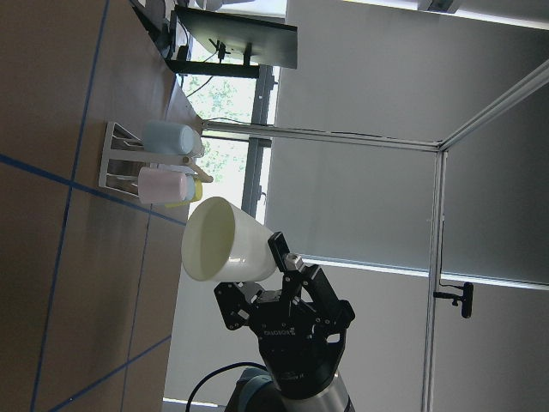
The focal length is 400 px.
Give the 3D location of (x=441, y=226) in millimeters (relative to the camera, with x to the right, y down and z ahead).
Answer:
(594, 64, 1424)

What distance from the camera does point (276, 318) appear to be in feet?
1.574

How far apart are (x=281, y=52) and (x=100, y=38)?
0.616 m

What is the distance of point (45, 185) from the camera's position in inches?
24.32

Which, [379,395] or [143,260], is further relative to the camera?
[379,395]

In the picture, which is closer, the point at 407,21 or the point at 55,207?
the point at 55,207

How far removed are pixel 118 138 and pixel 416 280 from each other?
2.159 meters

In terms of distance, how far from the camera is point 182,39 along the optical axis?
147.2 centimetres

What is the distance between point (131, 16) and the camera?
847 mm

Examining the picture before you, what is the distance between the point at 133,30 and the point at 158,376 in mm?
1045

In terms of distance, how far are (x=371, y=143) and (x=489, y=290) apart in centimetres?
161.8

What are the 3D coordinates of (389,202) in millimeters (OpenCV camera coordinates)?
(759, -41, 2635)

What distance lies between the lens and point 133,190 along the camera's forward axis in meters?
0.955

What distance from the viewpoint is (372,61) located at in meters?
2.736

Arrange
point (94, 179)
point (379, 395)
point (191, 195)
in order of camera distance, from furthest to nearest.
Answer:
1. point (379, 395)
2. point (191, 195)
3. point (94, 179)

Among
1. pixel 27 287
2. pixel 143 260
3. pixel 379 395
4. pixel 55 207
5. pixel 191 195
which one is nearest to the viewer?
pixel 27 287

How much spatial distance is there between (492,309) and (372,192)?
1.040 m

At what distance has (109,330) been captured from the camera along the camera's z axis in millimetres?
906

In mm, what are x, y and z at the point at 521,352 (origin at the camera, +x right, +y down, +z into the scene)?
(1534, 897, 2474)

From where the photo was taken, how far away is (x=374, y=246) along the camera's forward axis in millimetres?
2615

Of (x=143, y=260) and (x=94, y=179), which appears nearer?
(x=94, y=179)

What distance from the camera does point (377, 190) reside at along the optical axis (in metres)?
2.642

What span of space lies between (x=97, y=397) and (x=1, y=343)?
391 mm
